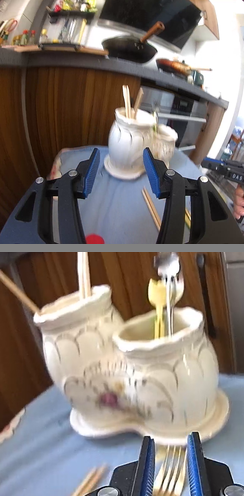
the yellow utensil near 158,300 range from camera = 24.4 centimeters
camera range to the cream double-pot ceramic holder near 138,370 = 20.7 centimeters
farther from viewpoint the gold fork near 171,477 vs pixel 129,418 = pixel 129,418
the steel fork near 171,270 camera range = 24.2 centimeters
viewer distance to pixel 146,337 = 25.2 centimeters
